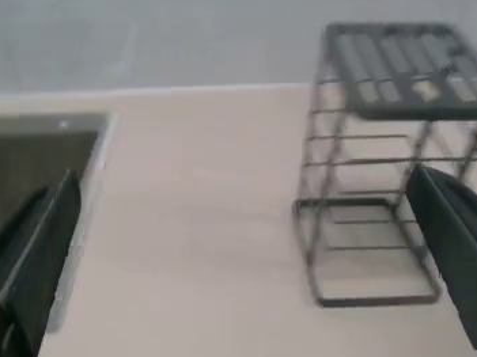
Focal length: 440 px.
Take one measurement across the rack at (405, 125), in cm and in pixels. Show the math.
Physical span ≈ 26.6 cm
Opposite edges: (374, 304), (423, 23)
Apparent span = √((423 - 374)² + (304 - 23)²) = 285 px
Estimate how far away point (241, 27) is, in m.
0.787
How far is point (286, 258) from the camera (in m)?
0.491
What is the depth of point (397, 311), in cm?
43.4
